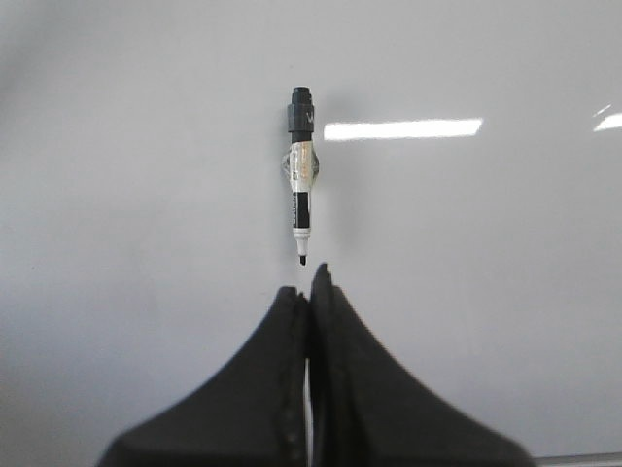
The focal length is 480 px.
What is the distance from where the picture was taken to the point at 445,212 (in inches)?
15.74

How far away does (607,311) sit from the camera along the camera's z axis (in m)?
0.411

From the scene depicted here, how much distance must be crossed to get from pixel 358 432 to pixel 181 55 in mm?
371

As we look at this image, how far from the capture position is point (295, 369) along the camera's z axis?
8.0 cm

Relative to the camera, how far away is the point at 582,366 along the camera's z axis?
1.360 feet

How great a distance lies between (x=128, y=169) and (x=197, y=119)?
69 mm

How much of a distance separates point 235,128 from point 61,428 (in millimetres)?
290

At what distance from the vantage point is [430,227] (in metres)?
0.400

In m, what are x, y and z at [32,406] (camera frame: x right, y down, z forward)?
(-0.233, 0.162, 0.400)

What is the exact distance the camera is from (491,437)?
0.059 meters

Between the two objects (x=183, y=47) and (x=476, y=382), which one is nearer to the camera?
(x=183, y=47)

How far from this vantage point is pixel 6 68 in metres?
0.378

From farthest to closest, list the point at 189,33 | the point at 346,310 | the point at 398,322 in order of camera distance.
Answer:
the point at 398,322 → the point at 189,33 → the point at 346,310

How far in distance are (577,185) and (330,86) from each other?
0.222 metres

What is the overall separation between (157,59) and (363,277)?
24.3 centimetres

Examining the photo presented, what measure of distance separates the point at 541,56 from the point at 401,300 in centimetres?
22.9

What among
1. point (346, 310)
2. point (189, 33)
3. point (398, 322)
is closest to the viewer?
point (346, 310)

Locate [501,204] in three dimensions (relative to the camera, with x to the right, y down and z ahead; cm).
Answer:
(15.9, -0.6, 40.1)

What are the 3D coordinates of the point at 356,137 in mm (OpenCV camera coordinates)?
(37, -61, 392)

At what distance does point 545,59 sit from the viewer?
39.1cm

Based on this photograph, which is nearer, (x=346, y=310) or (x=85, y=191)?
(x=346, y=310)

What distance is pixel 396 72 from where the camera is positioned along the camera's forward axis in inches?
15.30
